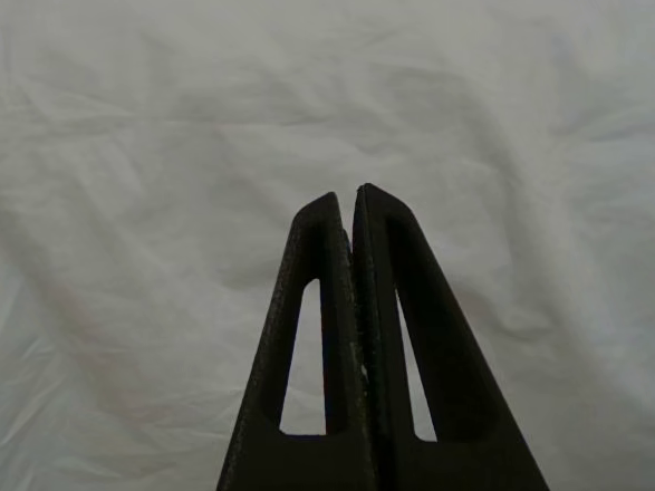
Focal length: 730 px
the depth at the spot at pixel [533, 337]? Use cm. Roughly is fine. Looks like 43 cm.
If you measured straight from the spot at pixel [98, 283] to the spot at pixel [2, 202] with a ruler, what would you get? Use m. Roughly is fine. That's roughly 0.08 m.
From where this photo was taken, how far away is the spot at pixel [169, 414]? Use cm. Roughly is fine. 44 cm, roughly.
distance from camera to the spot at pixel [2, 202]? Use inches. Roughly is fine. Around 17 in.
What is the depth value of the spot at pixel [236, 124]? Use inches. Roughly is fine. 16 in or so.
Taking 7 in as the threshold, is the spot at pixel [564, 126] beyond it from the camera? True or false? true
